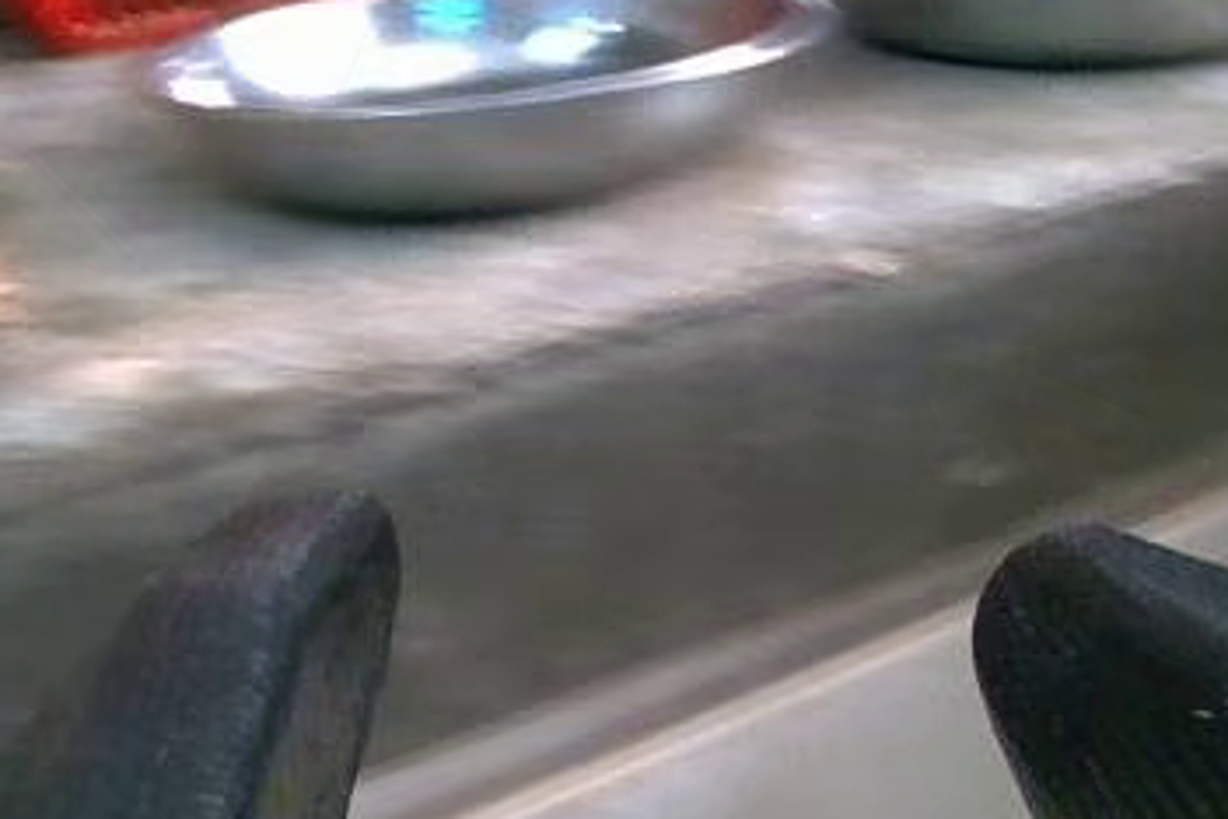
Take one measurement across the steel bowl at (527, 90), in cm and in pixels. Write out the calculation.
Actual size ≈ 12.6 cm
Edge pixels: (200, 120), (779, 67)
Size in the image = sqrt((779 - 200)^2 + (120 - 67)^2) = 581 px
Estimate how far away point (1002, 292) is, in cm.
29.4
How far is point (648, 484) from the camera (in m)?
0.27
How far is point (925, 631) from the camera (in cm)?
32.4
